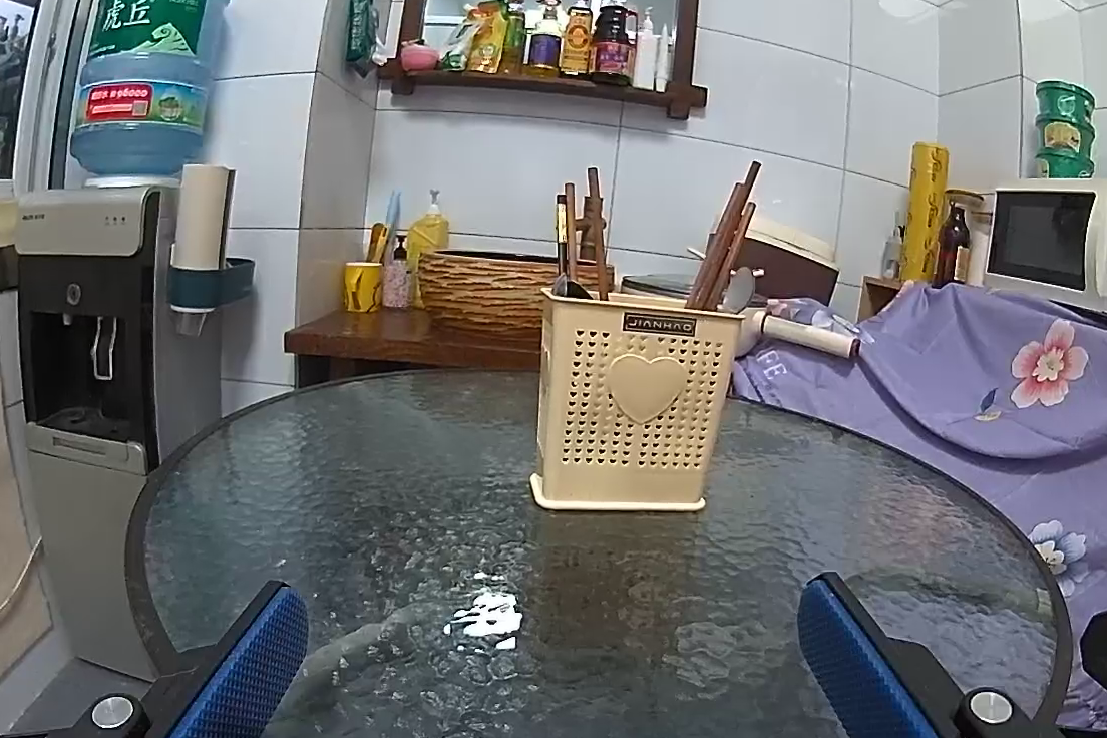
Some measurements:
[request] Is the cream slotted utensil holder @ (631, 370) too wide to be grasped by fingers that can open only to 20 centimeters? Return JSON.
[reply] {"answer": false}
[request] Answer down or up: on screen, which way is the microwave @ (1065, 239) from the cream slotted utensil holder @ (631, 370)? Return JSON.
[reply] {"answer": "up"}
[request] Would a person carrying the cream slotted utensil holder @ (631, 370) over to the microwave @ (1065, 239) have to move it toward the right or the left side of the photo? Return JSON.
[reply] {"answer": "right"}
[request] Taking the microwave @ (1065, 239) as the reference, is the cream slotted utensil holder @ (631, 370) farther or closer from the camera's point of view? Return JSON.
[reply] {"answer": "closer"}
